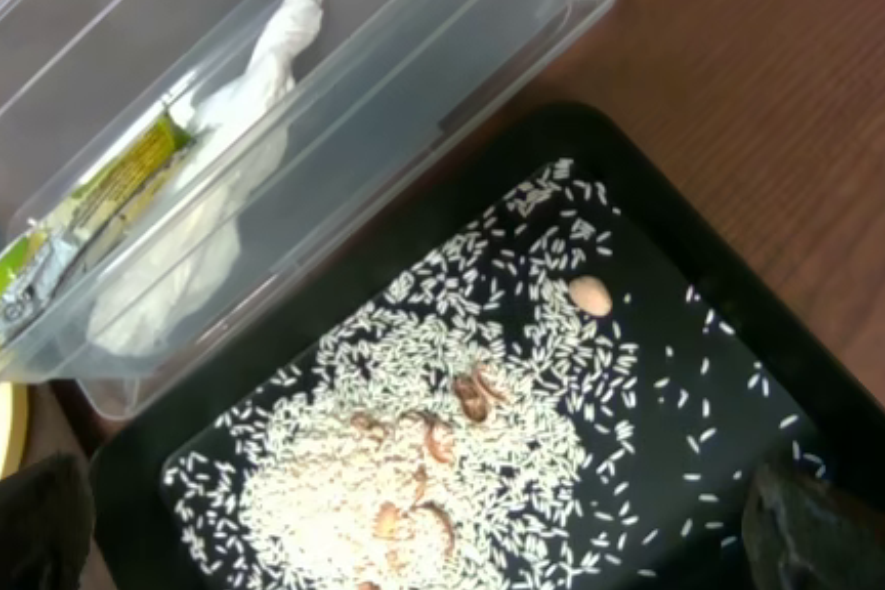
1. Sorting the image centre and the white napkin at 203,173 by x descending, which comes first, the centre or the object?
The centre
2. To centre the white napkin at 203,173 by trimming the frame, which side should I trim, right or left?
Right
